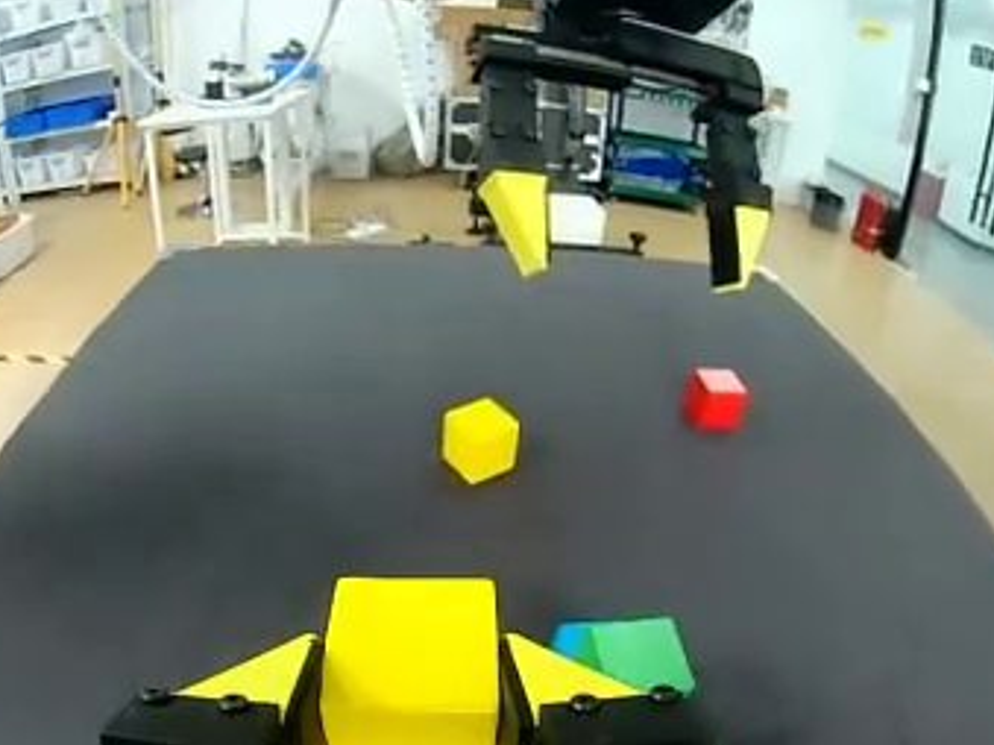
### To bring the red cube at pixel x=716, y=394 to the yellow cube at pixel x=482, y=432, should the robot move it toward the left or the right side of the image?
left

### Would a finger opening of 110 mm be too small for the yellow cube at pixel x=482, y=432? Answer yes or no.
no

